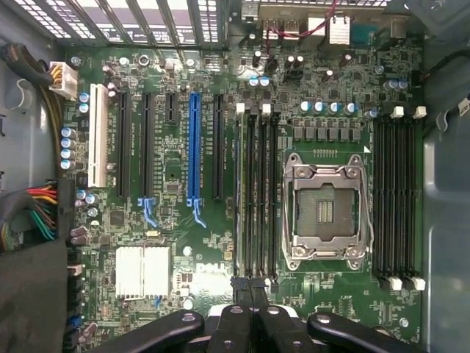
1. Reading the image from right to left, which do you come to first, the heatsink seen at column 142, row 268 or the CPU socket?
the CPU socket
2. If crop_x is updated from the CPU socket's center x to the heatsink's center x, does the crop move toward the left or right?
left
